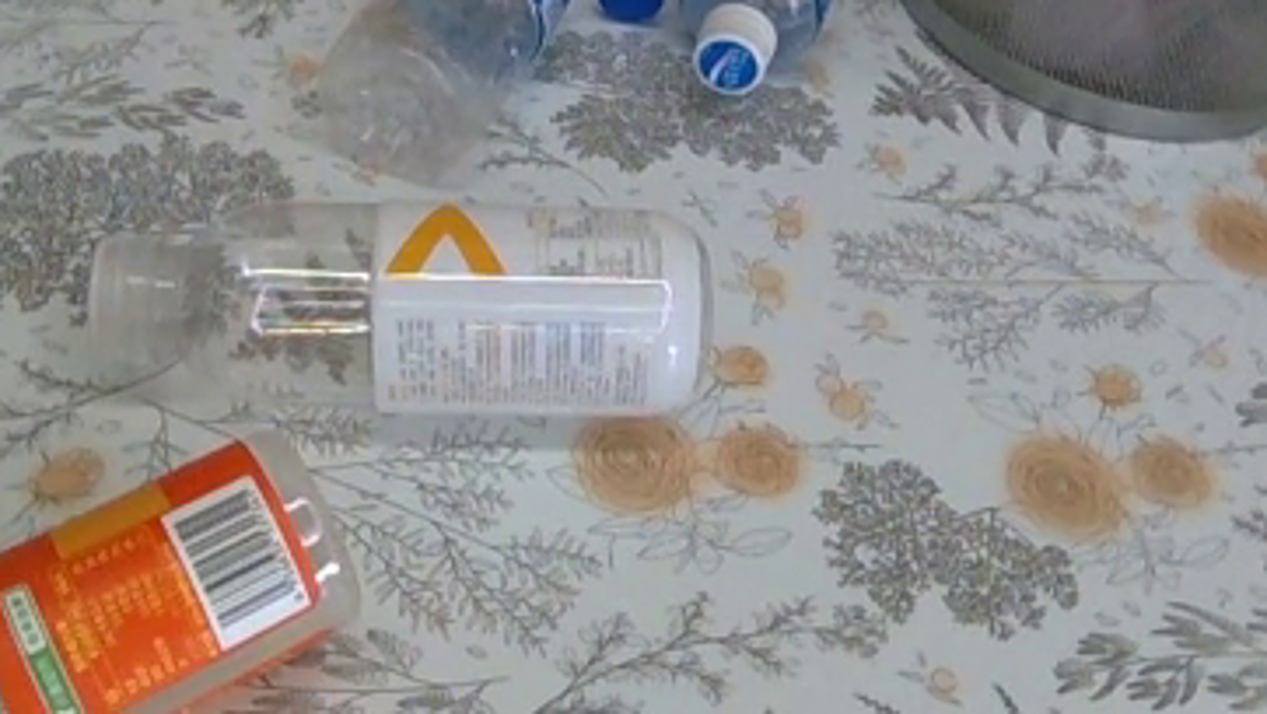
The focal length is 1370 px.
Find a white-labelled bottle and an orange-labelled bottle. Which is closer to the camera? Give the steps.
White-labelled bottle: pixel (435, 320), depth ≈ 40.3 cm
Orange-labelled bottle: pixel (155, 596), depth ≈ 32.7 cm
Comparison: 32.7 < 40.3
Closer: orange-labelled bottle
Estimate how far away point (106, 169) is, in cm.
50.4
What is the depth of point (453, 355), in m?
0.407
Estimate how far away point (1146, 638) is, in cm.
42.4
